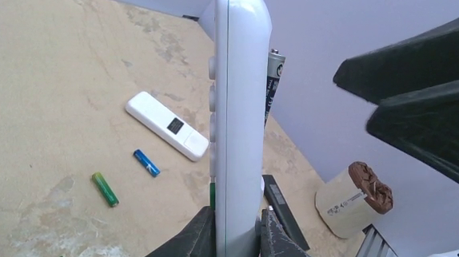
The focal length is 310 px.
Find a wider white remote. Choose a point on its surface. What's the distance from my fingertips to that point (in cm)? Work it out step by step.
Where the fingertips would meet: at (238, 218), depth ≈ 14.8 cm
Wider white remote: at (166, 125), depth ≈ 46.6 cm
Ahead = object depth − fingertip depth = 46.6 − 14.8 = 31.8 cm
Right of the fingertips ≈ -12.5 cm
Down from the fingertips ≈ -8.6 cm
Distance = √(ahead² + right² + down²) = √(31.8² + (-12.5)² + (-8.6)²) = 35.2 cm
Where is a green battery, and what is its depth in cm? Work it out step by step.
Location: (105, 188)
Opposite edges: (94, 173), (115, 206)
Size in the image = √((115 − 94)² + (206 − 173)²) = 39 px
True size ≈ 4.5 cm
Depth = focal length × true size / size in the image = 310 × 4.5 / 39 = 35.8 cm
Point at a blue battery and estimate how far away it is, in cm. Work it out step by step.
Location: (145, 163)
Opposite edges: (134, 150), (158, 175)
Size in the image = √((158 − 134)² + (175 − 150)²) = 35 px
True size ≈ 4.5 cm
Depth = focal length × true size / size in the image = 310 × 4.5 / 35 = 39.9 cm
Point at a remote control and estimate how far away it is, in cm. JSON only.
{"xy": [239, 173], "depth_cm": 11.2}
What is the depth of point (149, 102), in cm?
47.3
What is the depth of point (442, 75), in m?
0.160
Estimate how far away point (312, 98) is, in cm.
76.8
